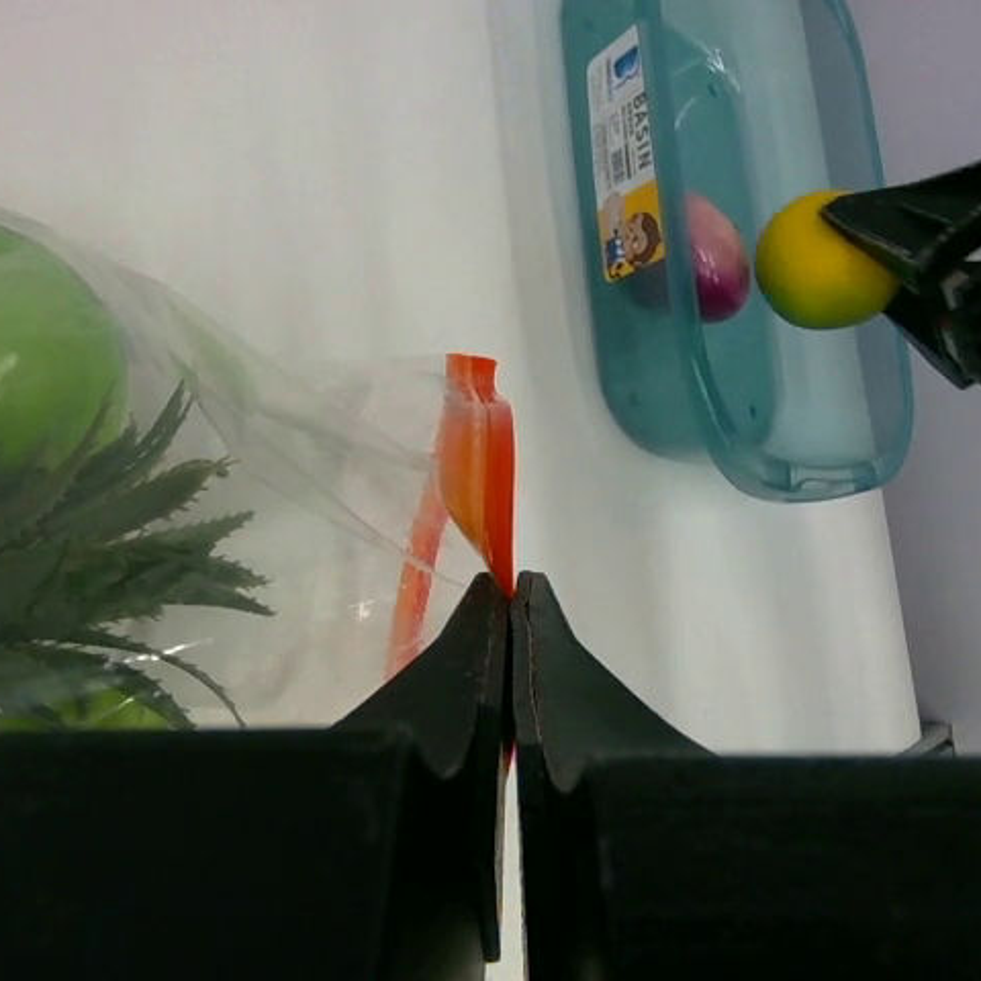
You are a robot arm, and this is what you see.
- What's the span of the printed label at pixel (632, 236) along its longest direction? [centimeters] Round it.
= 12
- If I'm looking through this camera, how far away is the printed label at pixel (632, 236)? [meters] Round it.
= 0.41
